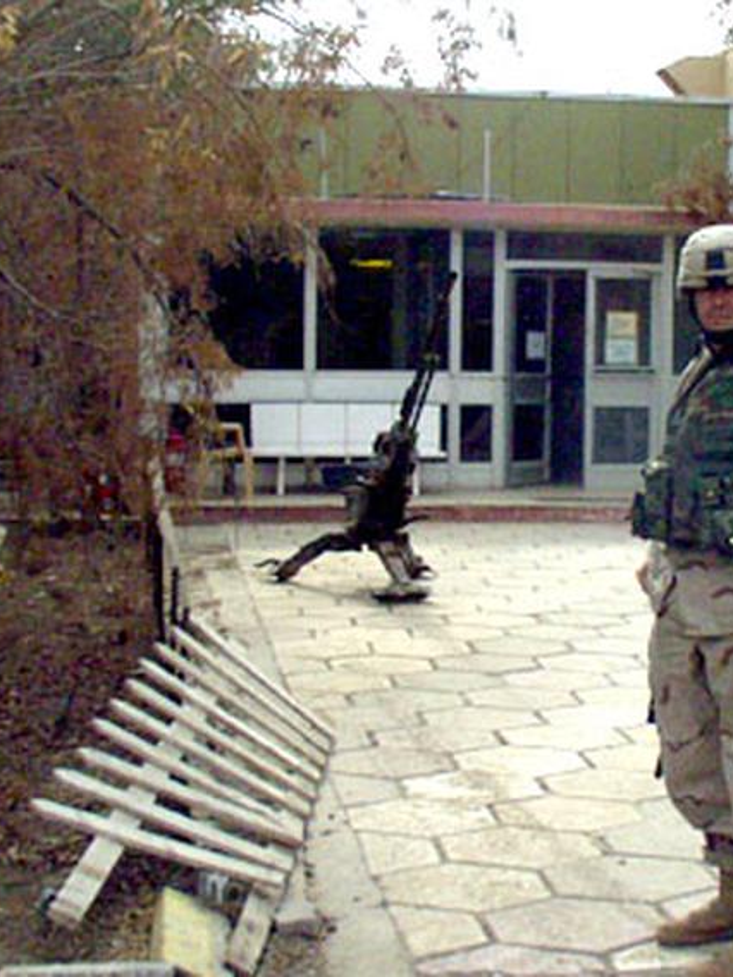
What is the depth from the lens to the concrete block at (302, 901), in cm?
459.4
